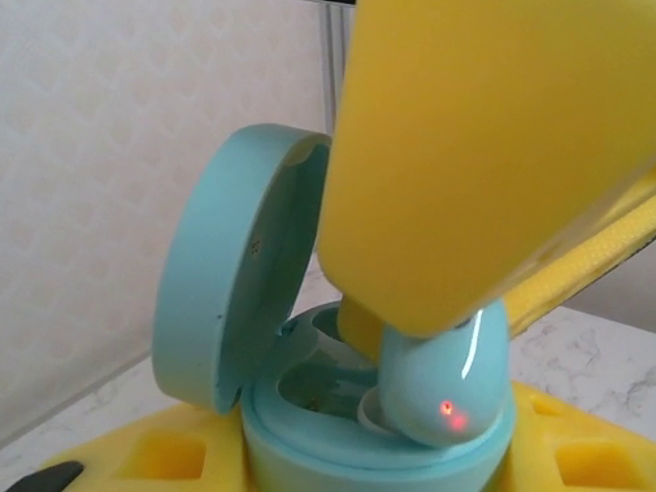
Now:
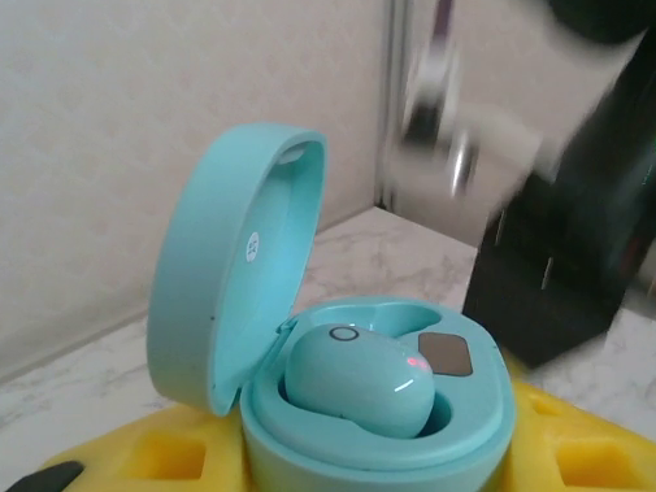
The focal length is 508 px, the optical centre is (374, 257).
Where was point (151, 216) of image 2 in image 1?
[100, 276]
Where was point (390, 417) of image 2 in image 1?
moved
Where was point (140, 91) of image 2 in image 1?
[76, 149]
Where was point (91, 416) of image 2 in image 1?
out of view
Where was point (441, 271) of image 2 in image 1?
hidden
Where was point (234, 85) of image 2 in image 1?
[176, 132]
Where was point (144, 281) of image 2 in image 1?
[100, 344]
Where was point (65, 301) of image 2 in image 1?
[13, 378]
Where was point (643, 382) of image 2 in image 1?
[622, 389]
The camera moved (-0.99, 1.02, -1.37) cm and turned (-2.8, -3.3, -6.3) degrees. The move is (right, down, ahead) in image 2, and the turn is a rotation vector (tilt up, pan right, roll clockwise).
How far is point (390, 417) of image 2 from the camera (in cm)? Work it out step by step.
Match in image 1: it moved, so can't triangulate
Depth ≈ 6.2 cm
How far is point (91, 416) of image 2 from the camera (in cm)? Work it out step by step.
Match in image 1: out of view, so can't triangulate
Depth ≈ 48.3 cm
